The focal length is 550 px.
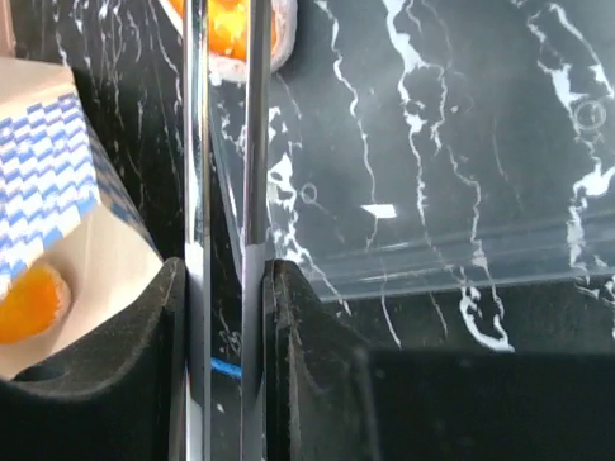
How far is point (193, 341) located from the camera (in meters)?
0.12

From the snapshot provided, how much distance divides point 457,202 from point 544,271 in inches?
1.83

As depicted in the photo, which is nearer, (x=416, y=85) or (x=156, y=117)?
(x=416, y=85)

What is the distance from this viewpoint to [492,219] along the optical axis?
0.803 ft

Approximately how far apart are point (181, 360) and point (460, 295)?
0.17 m

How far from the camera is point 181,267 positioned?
5.12 inches

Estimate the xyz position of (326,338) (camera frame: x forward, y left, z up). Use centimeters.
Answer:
(9.0, -0.3, -1.7)

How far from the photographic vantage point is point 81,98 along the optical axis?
456 mm

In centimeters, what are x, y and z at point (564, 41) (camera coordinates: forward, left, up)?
(21.7, -9.9, 7.4)

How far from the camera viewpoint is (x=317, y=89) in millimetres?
296

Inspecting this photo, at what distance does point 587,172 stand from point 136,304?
18.4 cm

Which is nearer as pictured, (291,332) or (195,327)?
(291,332)

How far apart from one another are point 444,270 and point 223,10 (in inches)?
6.53

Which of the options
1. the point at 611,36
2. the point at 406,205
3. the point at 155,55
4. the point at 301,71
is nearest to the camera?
the point at 611,36

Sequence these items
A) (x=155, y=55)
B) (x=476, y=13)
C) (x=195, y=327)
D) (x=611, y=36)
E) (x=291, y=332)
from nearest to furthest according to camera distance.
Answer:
(x=291, y=332) < (x=195, y=327) < (x=611, y=36) < (x=476, y=13) < (x=155, y=55)

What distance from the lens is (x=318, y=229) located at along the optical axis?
0.31 m

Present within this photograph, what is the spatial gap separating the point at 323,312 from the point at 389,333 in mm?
190

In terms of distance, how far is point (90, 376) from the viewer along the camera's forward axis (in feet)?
0.23

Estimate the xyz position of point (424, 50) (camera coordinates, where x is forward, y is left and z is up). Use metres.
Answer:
(0.254, -0.053, 0.083)

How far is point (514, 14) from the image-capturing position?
0.23m

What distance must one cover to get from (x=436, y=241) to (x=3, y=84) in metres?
0.33

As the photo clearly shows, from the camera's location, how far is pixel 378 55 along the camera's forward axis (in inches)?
10.60

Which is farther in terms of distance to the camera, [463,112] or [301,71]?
[301,71]
